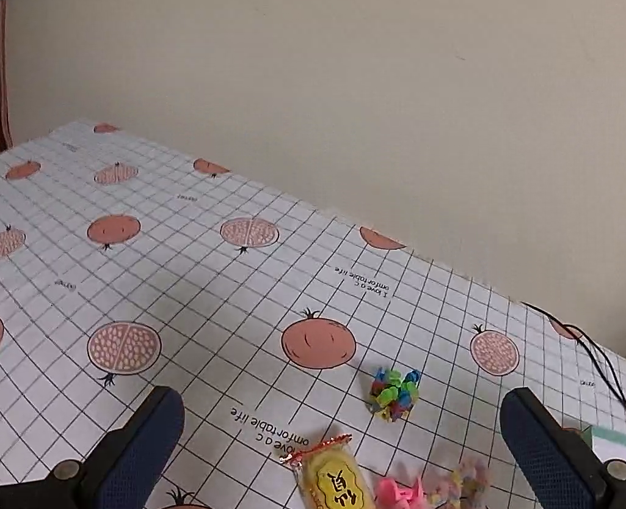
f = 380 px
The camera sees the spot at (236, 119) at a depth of sixty-one centimetres.
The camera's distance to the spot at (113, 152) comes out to fifty-seven centimetres.
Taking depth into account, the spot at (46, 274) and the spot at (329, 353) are thirty-two centimetres apart.
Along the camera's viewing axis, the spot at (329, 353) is thirty-four centimetres out.
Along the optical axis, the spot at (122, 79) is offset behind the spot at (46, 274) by thirty-three centimetres.
